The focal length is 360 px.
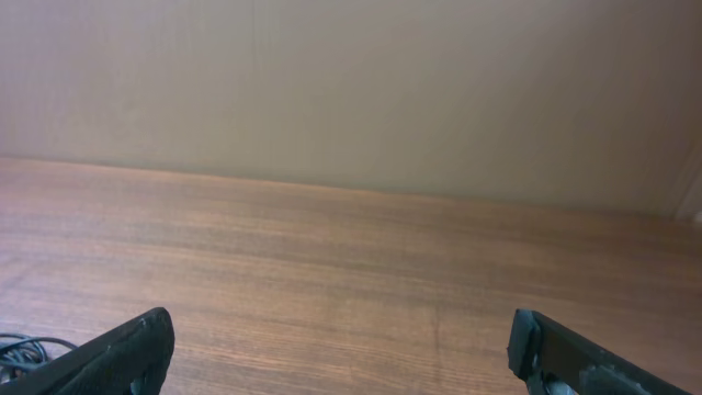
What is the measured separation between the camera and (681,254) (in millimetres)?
489

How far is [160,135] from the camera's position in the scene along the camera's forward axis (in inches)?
25.14

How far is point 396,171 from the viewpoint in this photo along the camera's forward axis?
62.2 cm

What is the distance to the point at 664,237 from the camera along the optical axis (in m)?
0.528

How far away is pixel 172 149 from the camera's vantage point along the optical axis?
649 millimetres

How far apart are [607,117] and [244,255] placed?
0.576 m

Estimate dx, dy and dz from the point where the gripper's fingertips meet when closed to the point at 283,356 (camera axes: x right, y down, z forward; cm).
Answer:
(-5.5, 10.4, 21.3)

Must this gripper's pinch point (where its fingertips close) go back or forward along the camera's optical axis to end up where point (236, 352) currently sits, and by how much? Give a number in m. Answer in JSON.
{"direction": "forward", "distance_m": 0.213}

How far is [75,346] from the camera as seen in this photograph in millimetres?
304

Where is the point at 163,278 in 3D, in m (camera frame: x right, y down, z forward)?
(-0.202, 0.090, 0.390)

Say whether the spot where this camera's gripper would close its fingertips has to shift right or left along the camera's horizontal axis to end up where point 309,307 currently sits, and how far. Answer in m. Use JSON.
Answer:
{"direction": "left", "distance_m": 0.038}

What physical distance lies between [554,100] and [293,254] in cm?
45.7

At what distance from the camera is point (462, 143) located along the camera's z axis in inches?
23.21

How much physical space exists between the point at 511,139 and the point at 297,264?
1.316ft

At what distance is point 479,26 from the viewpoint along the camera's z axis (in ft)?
1.687

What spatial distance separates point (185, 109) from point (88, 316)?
38.7cm

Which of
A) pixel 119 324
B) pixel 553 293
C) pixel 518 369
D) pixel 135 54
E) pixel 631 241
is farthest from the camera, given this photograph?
pixel 135 54

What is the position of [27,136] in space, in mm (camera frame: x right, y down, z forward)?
(-604, -113, 666)

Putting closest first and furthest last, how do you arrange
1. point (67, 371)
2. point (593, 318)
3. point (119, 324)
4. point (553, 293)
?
1. point (67, 371)
2. point (119, 324)
3. point (593, 318)
4. point (553, 293)

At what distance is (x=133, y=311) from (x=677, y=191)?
0.802 m

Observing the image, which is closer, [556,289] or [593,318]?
[593,318]

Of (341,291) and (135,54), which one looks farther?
(135,54)

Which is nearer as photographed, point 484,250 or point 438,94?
point 484,250

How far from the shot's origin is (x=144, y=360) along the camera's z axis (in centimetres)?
8.1

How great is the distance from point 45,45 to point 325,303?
2.110ft

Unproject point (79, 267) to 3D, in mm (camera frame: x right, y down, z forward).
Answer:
(-303, 80, 398)

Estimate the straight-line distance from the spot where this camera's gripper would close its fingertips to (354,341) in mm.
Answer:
250
